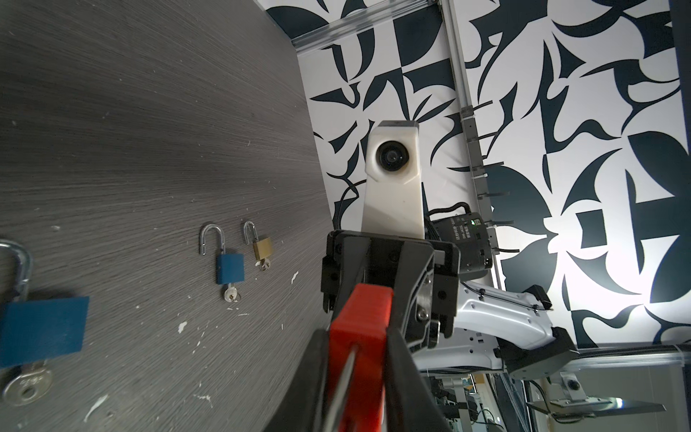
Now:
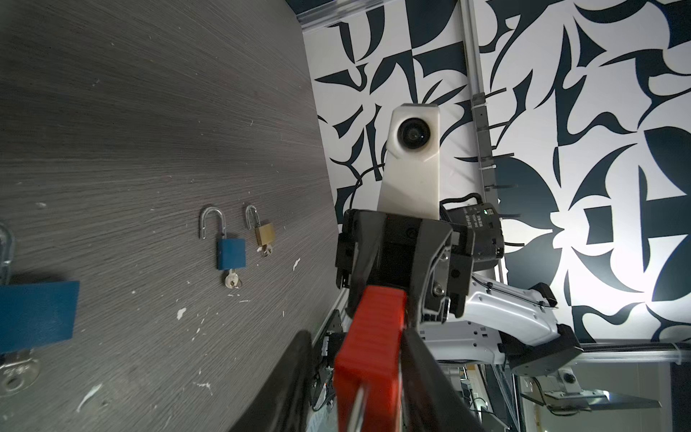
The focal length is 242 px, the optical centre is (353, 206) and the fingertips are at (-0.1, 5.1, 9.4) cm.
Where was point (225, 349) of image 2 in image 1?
[225, 362]
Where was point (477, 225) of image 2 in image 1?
[465, 236]
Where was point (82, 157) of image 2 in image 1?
[92, 183]
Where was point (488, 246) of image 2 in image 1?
[477, 257]
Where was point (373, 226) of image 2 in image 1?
[355, 249]
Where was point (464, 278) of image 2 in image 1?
[451, 298]
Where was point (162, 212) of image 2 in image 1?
[165, 231]
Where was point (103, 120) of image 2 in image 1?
[111, 148]
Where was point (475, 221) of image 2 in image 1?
[463, 232]
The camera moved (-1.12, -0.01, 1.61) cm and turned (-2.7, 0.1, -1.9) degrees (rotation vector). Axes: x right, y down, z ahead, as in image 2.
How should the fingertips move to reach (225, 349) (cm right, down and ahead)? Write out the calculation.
Match in image 1: (225, 362)
Lens distortion: small
Corrected for the turn = (225, 362) rotated by (2.7, -0.1, 1.9) degrees = (223, 342)
Parallax in y = 342 - 349 = -7 px, too small to triangulate
Depth by eye ~ 28.4 cm
Right of the camera ~ -15.1 cm
Down from the camera ~ 15.7 cm
Offset = (right, down, depth) - fingertips = (-15.1, 15.7, 28.4) - (-0.1, 5.1, 9.4) = (-15.0, 10.6, 19.0) cm
Would the fingertips close on that exact spot? no
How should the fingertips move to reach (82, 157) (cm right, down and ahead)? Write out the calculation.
Match in image 1: (92, 183)
Lens distortion: small, but non-square pixels can throw off triangulation
Depth by eye ~ 18.3 cm
Right of the camera ~ -20.6 cm
Down from the camera ~ -3.4 cm
Offset = (right, down, depth) - fingertips = (-20.6, -3.4, 18.3) - (-0.1, 5.1, 9.4) = (-20.5, -8.5, 8.9) cm
Would the fingertips close on that exact spot? no
